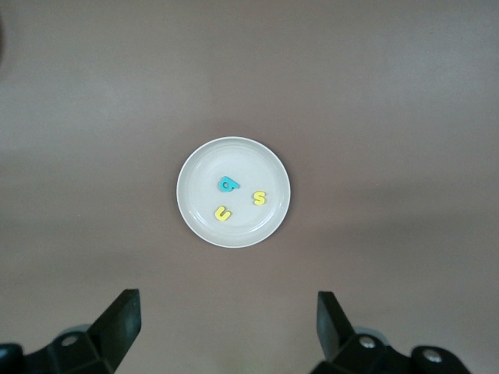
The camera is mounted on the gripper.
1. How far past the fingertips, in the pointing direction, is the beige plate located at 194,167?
About 377 millimeters along the axis.
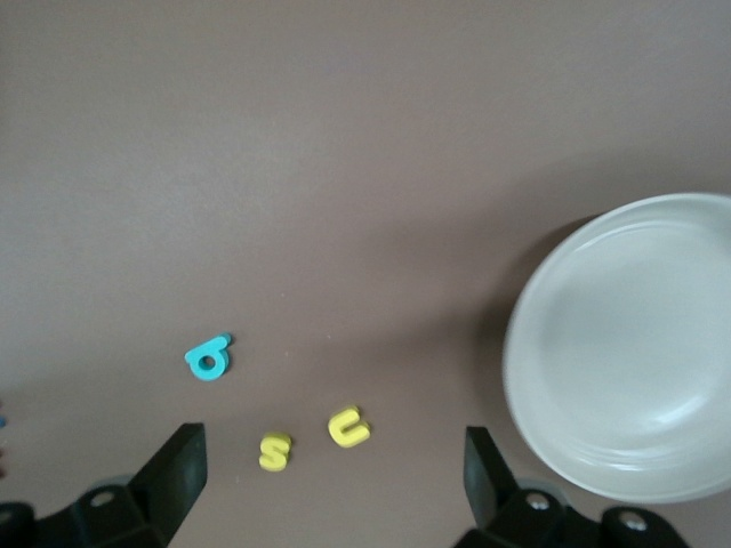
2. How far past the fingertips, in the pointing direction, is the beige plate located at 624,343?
About 120 millimeters along the axis.
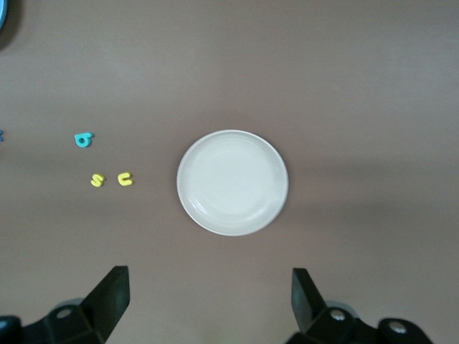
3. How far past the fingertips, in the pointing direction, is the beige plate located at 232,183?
About 358 millimeters along the axis.
